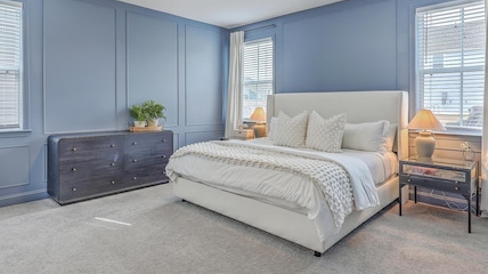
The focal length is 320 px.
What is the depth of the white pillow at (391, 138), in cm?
381.2
